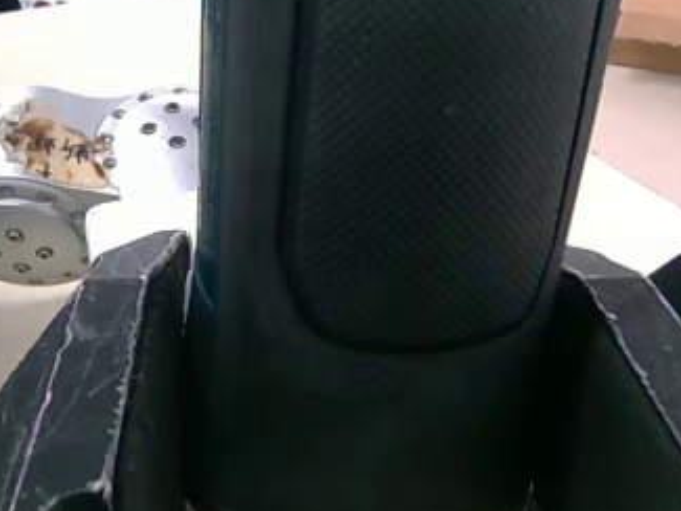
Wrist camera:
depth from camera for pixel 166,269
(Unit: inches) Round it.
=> 3 in
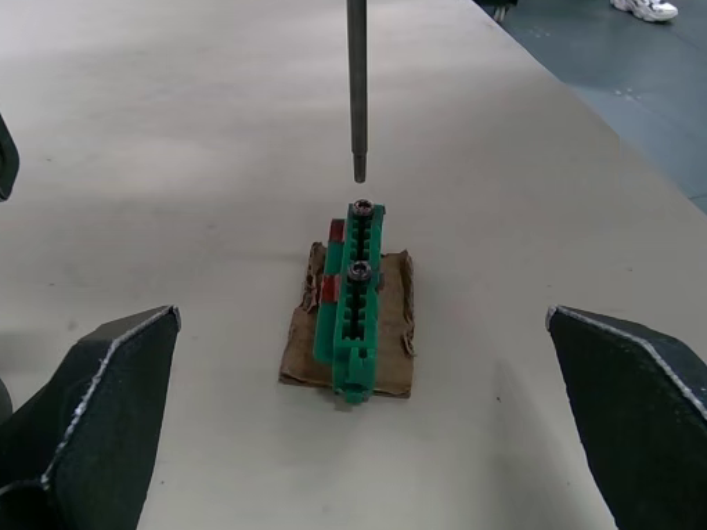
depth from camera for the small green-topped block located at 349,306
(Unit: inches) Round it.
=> 4 in
